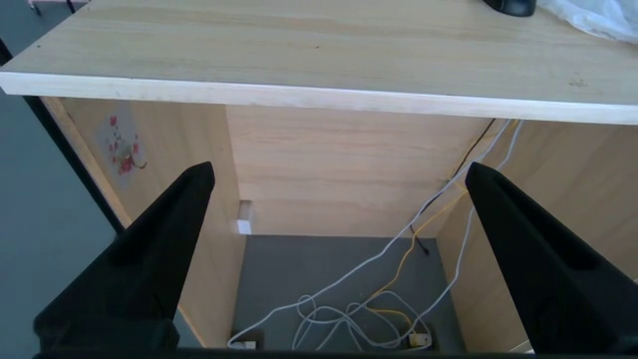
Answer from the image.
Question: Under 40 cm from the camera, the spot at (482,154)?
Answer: no

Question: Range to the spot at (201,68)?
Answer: 25.8 cm

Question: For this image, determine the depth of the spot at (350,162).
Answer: 96.2 cm

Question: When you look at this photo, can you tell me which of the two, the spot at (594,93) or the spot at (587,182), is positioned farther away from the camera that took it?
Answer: the spot at (587,182)

